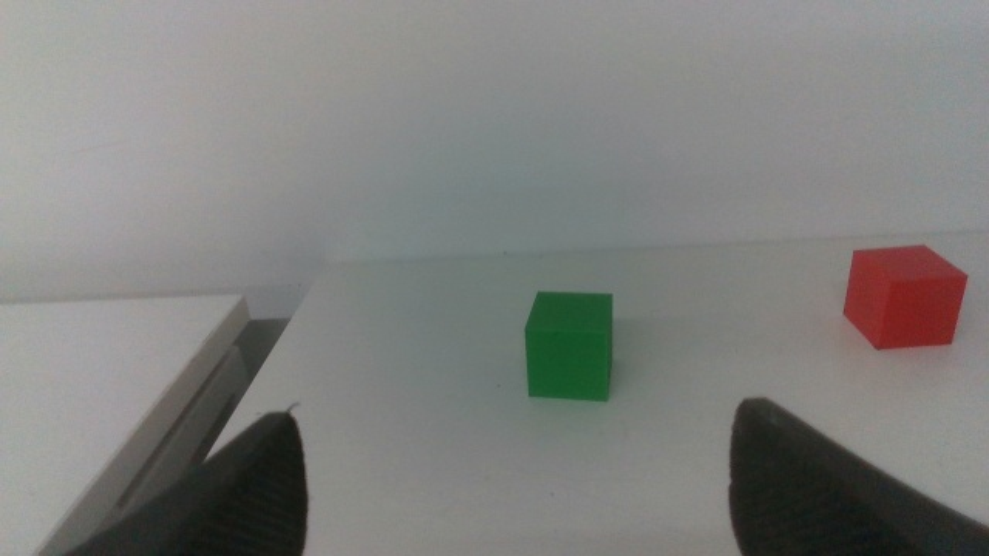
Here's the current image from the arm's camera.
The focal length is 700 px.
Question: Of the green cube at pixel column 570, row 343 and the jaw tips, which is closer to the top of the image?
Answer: the green cube at pixel column 570, row 343

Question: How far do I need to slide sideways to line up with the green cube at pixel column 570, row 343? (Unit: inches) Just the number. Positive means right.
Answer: +1.7

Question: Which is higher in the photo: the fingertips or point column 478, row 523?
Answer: the fingertips

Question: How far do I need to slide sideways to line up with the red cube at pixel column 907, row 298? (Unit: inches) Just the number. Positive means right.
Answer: +10.4

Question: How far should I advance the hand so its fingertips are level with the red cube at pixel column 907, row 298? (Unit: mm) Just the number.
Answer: 321

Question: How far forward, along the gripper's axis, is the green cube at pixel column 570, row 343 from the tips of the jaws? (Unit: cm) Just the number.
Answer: 28.6

